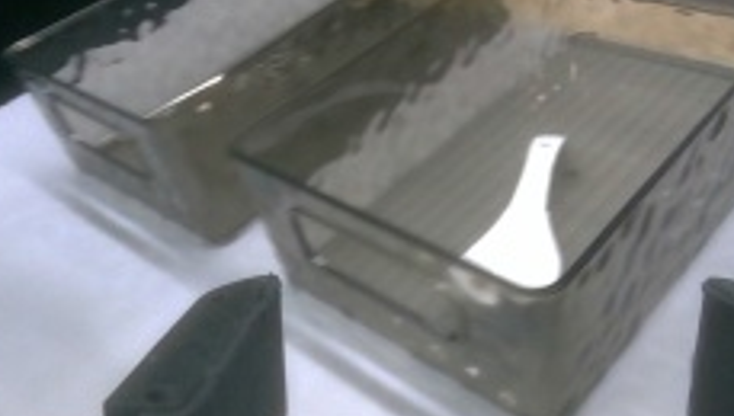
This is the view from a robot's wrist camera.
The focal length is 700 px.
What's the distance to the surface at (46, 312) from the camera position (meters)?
Around 0.346 meters.
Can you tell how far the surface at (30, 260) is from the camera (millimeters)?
Around 382 millimeters.
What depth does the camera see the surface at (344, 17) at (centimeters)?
Around 37.0 centimeters.
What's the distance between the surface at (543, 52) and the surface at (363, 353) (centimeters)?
Around 23.3 centimeters.
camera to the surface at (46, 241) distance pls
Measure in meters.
Around 0.391 meters.
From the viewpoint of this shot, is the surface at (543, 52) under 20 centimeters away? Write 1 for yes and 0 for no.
0
